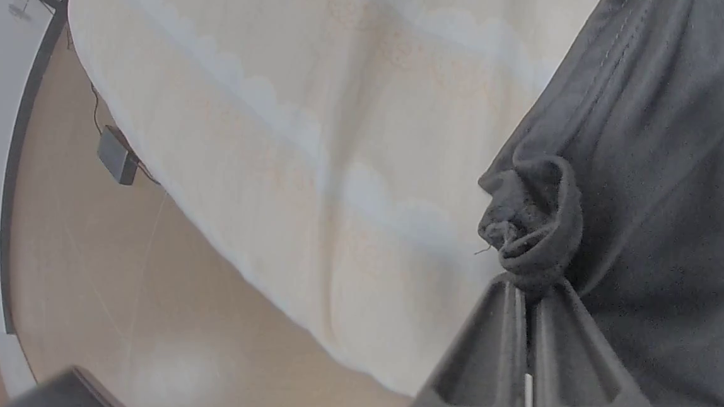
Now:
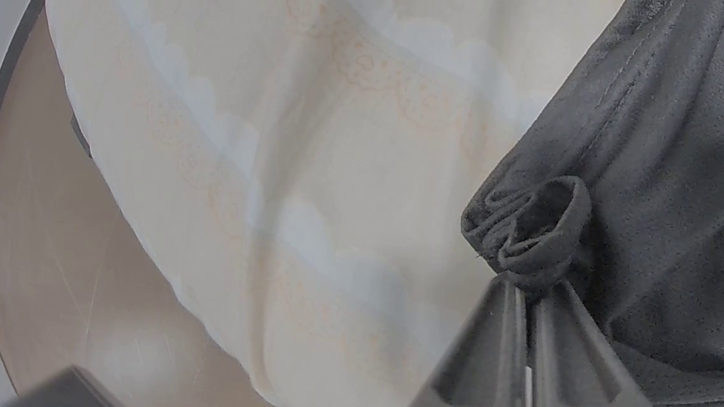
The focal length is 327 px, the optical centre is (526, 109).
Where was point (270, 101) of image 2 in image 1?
[326, 88]
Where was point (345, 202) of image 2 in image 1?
[399, 161]
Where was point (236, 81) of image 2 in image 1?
[291, 76]
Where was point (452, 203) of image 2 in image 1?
[486, 152]
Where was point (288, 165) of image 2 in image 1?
[347, 137]
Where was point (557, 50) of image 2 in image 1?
[561, 23]
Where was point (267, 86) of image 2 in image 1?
[321, 76]
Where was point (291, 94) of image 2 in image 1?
[344, 80]
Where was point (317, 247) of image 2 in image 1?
[378, 201]
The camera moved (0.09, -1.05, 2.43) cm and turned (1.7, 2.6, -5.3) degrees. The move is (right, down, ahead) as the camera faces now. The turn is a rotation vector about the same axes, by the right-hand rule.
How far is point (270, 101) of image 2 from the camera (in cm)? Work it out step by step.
Match in image 1: (326, 88)
Lens distortion: too large to triangulate
Estimated depth ≈ 9.9 cm
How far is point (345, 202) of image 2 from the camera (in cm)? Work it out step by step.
Match in image 1: (399, 161)
Lens distortion: too large to triangulate
Estimated depth ≈ 9.3 cm
